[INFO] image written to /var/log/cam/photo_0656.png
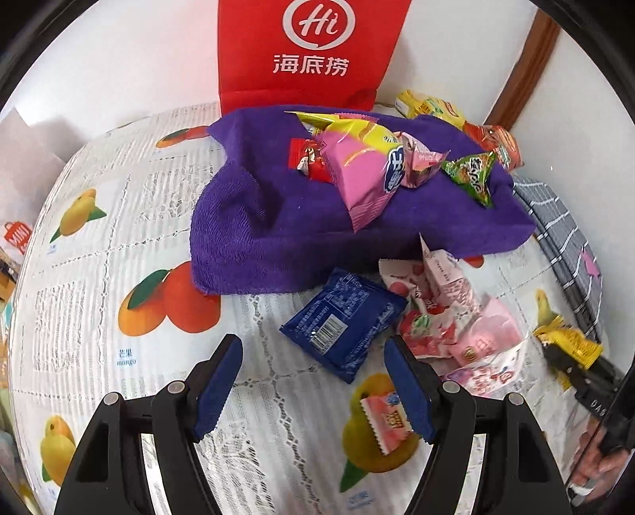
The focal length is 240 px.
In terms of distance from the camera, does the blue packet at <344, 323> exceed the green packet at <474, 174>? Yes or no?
No
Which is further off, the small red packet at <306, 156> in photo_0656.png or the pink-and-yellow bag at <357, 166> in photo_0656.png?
small red packet
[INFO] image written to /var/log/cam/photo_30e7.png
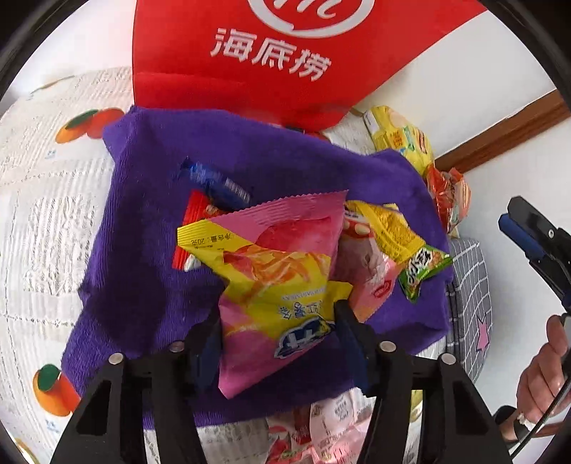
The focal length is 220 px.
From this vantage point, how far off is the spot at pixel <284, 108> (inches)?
7.4
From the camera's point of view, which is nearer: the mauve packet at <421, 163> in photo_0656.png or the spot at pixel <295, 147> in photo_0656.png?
mauve packet at <421, 163> in photo_0656.png
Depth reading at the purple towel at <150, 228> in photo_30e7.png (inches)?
5.1
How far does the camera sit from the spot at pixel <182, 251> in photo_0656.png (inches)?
6.5
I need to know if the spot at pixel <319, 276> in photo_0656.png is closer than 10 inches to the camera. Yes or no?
Yes
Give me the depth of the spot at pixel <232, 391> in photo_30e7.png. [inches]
3.8
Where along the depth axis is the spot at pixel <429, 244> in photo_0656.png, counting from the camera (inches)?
6.5
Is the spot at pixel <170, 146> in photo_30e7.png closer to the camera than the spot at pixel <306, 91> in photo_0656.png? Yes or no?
Yes
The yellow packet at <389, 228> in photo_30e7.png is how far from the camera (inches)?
6.9
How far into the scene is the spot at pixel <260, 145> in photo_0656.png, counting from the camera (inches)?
8.8
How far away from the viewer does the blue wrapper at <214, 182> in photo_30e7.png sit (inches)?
5.0
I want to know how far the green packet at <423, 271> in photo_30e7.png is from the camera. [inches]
7.5
